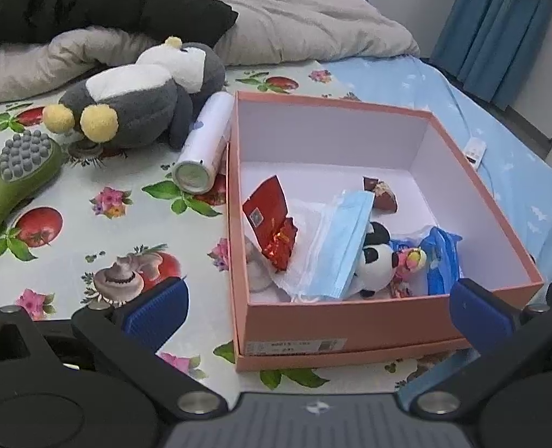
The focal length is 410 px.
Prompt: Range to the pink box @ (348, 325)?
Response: Approx. 34.4 cm.

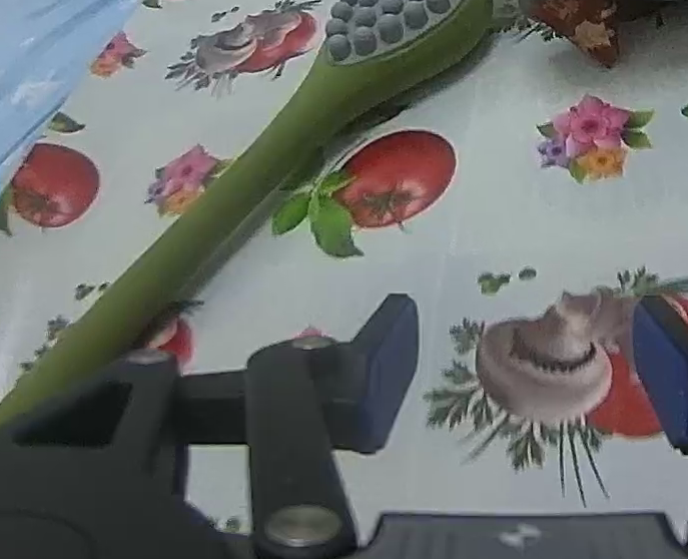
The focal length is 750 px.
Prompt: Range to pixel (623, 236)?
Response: Approx. 31.7 cm.

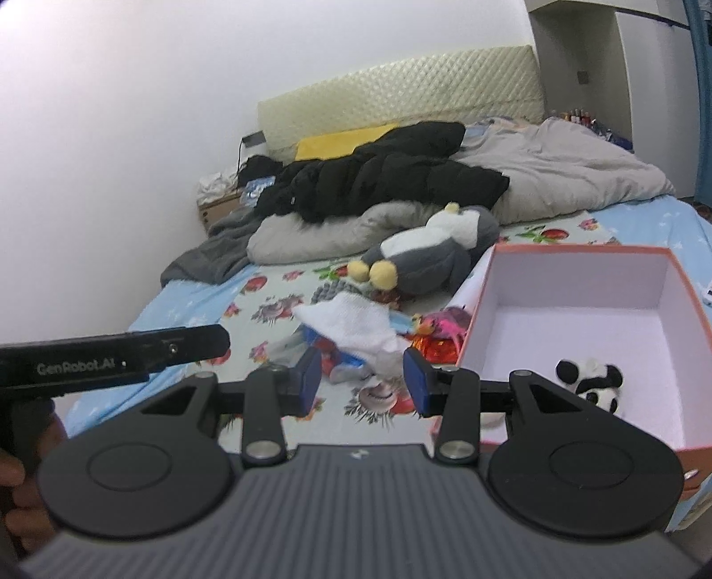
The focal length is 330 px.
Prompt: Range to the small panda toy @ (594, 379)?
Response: Approx. 29.7 cm.

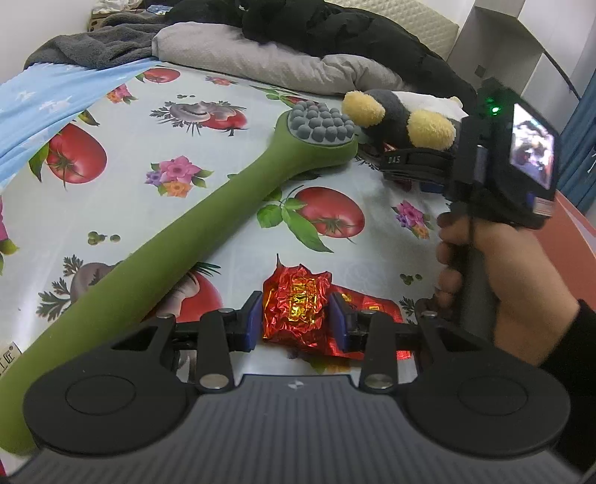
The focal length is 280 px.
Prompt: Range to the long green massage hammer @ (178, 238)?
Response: Approx. 16.1 cm.

